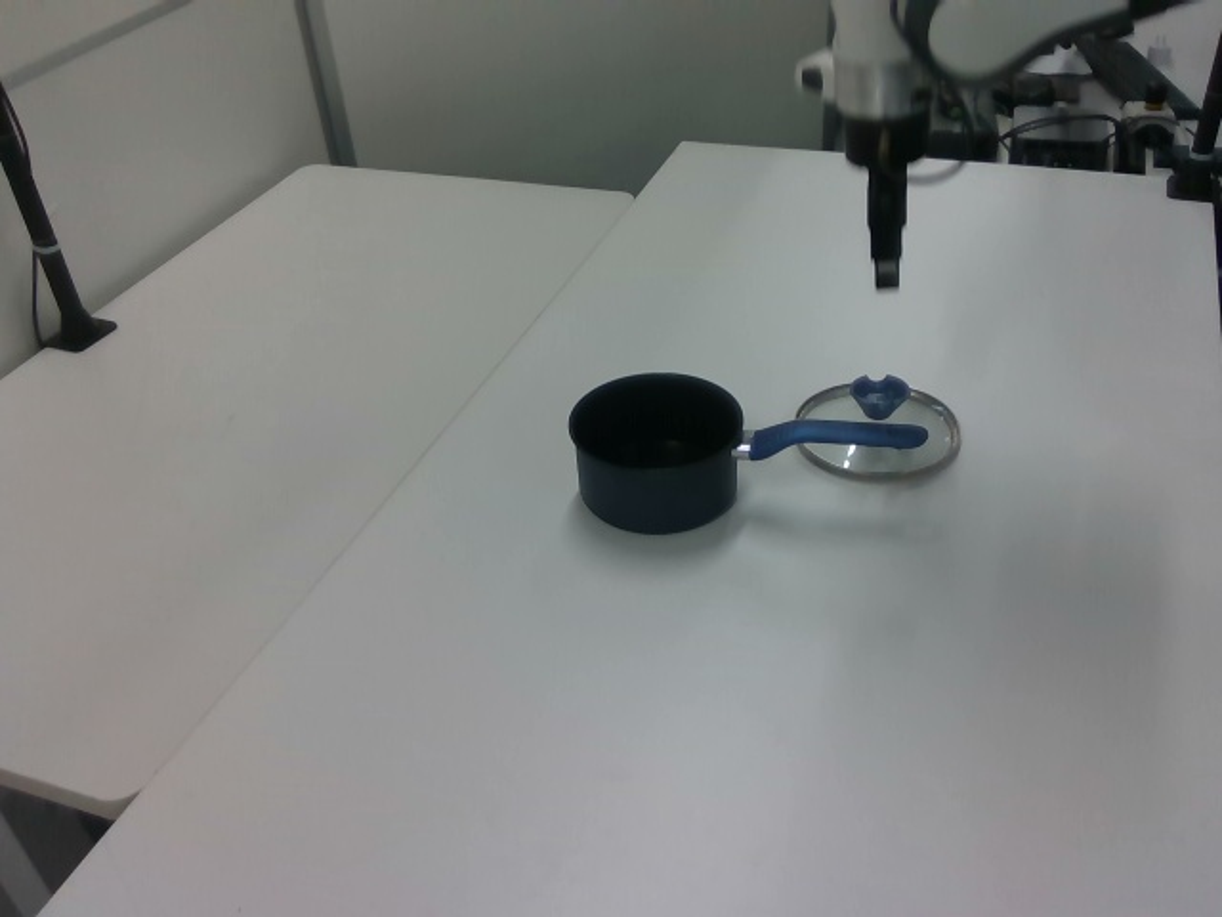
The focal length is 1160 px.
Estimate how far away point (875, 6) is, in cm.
93.3
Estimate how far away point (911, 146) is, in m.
1.02
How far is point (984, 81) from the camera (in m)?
0.87
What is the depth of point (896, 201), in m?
1.02
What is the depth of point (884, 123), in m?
1.03
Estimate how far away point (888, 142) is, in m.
1.01
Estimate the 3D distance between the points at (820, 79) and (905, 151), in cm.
10.1
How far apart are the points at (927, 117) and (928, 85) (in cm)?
3.5
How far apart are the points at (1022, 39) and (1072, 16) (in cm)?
3.5
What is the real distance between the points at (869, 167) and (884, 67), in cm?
9.5
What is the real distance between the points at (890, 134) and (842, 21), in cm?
10.5
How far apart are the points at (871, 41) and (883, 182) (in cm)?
12.9
